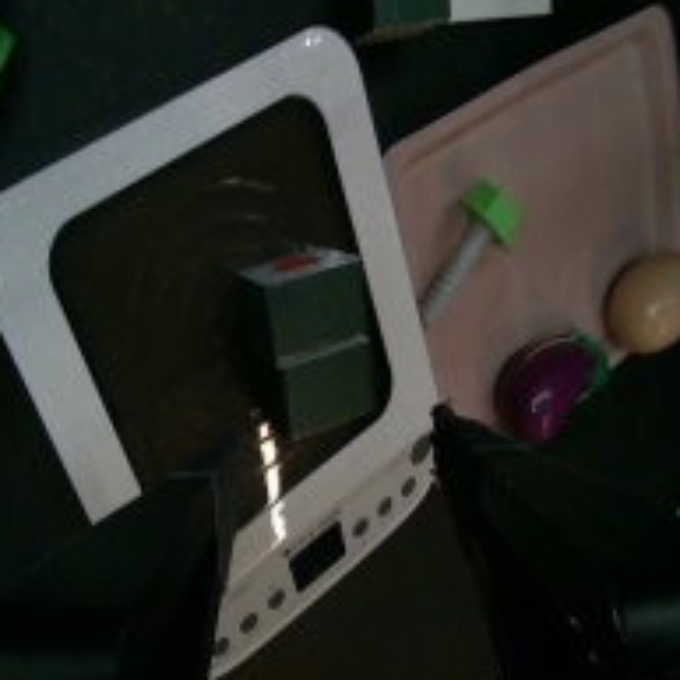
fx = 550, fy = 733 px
**If I'm looking through this camera, how far away is the point at <600, 181>? Report lengths in mm. Just the number.**
311

**what is distance of the point at <206, 399> to the camera
Report lengths in mm. Just the number.**
212

**The point at <435, 519> is how far from the camera? Report lengths in mm. Just the number.**
301

